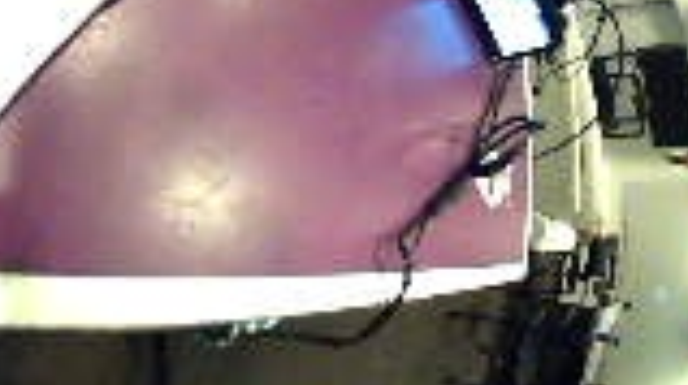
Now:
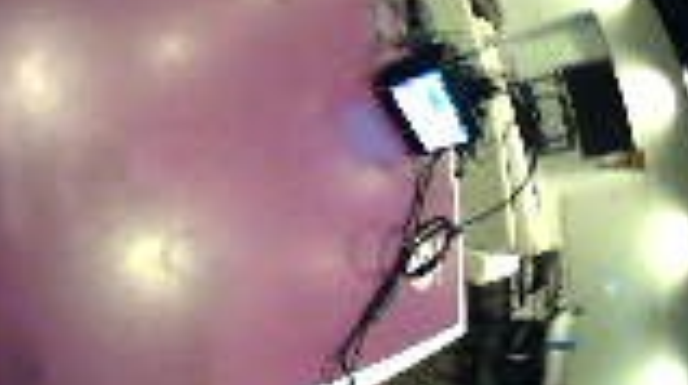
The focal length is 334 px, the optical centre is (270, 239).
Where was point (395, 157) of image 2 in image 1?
[469, 56]
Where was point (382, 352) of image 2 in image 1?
[440, 259]
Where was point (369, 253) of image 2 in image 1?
[436, 147]
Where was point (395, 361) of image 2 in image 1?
[450, 277]
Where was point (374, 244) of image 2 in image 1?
[442, 139]
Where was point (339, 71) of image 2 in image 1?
out of view
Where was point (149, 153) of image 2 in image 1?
out of view
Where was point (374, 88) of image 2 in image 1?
out of view
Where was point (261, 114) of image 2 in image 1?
out of view
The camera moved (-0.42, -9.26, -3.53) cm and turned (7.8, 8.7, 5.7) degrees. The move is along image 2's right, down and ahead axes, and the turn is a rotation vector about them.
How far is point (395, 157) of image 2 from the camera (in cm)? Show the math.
In image 1: (469, 56)
Lens distortion: too large to triangulate
Depth by eye ≈ 49.8 cm
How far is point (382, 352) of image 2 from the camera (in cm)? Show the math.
In image 1: (440, 259)
Lens distortion: too large to triangulate
Depth by eye ≈ 43.3 cm
